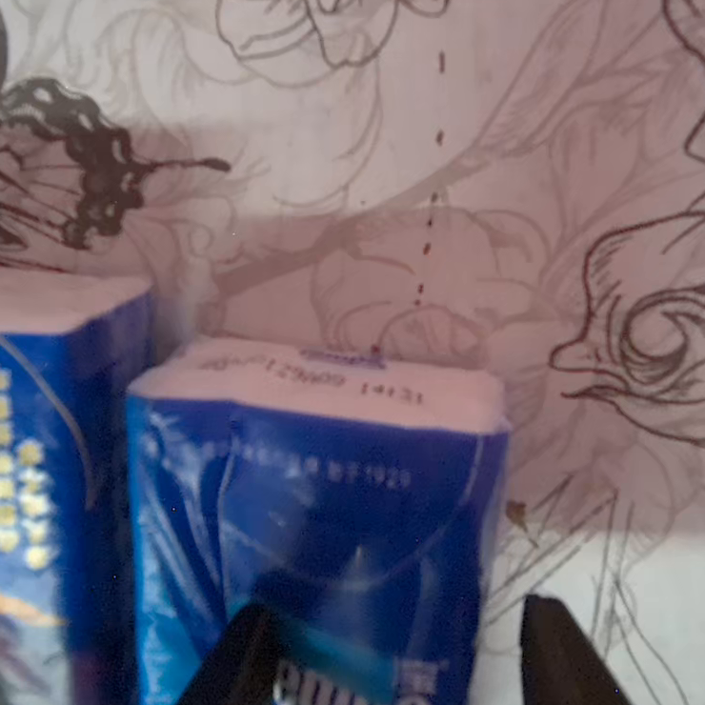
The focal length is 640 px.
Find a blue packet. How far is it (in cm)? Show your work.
Location: (316, 469)
Opposite edges: (138, 587), (478, 618)
Span in pixels = sqrt((478 - 138)**2 + (618 - 587)**2) = 341 px
Real span ~ 4.5 cm
Depth = focal length * real span / span in pixels = 640 * 4.5 / 341 = 8.4 cm
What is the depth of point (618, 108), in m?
0.098
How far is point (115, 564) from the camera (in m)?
0.094
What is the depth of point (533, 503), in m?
0.109
